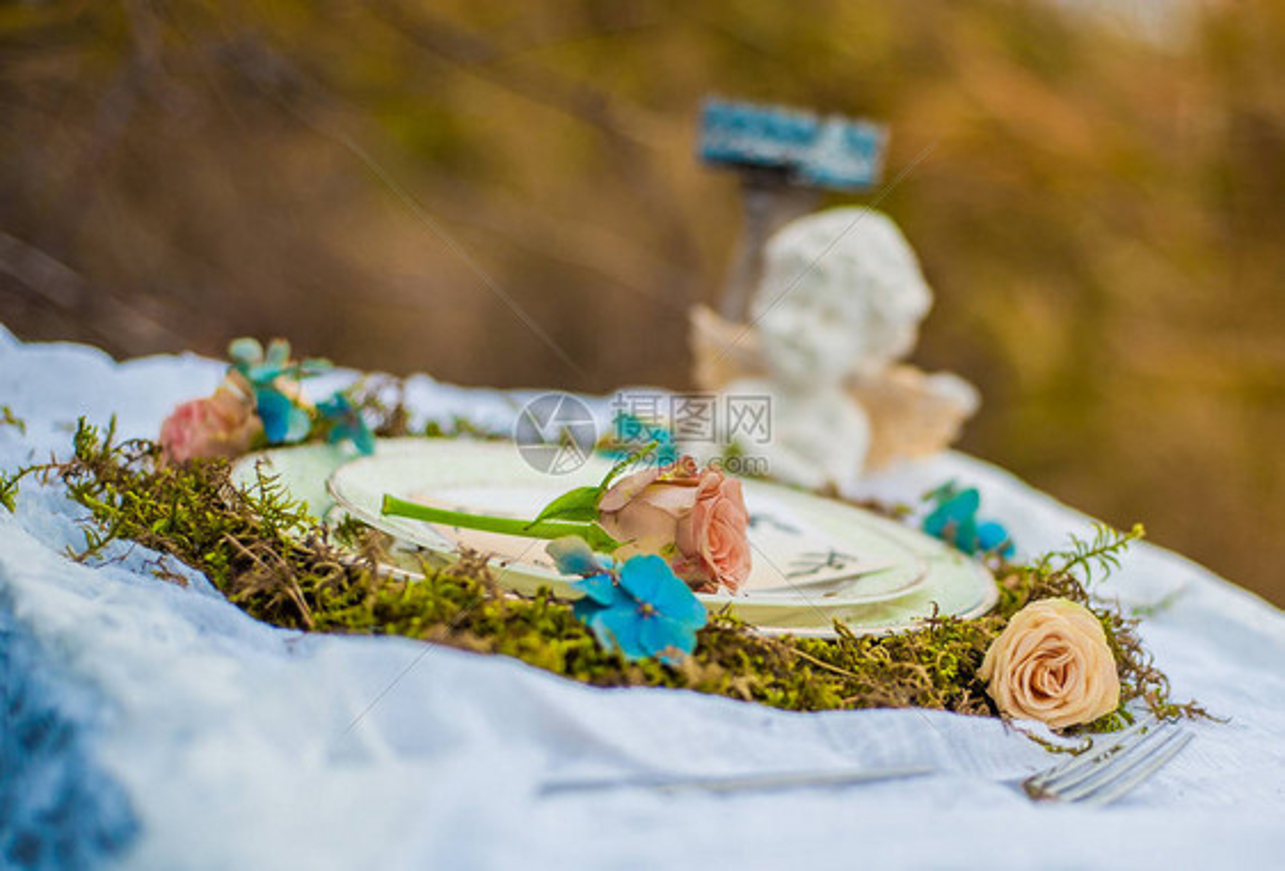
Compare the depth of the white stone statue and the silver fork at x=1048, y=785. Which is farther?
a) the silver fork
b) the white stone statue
b
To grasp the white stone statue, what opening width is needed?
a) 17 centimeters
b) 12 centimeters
b
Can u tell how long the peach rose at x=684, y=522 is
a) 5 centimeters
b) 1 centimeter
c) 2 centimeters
a
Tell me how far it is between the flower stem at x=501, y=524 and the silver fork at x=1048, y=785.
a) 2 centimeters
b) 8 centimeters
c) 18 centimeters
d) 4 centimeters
c
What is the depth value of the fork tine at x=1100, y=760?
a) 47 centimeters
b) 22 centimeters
a
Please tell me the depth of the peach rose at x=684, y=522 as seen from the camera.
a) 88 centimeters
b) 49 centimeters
b
